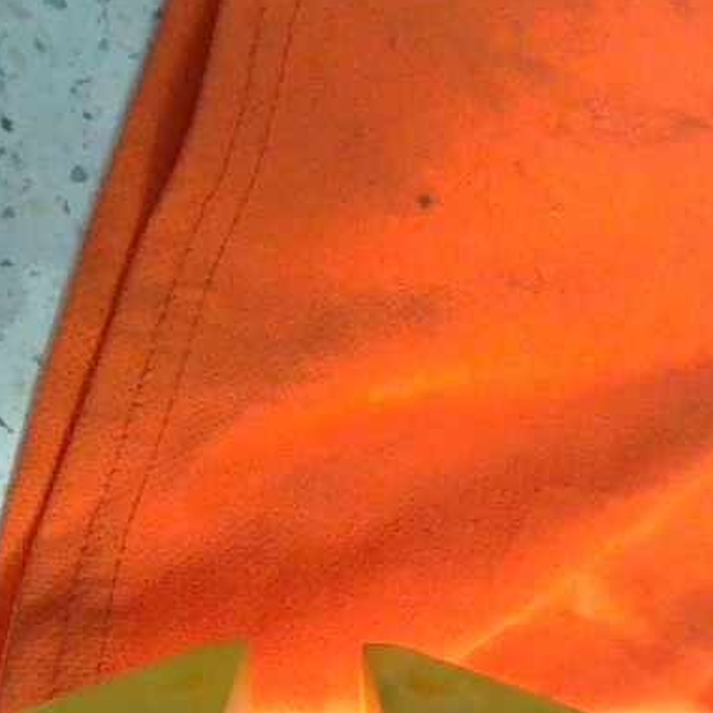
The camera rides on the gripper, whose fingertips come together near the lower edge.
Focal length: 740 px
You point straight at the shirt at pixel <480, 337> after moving 40 millimetres to the right and 12 millimetres up.
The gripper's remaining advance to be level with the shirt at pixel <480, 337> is 91 millimetres.
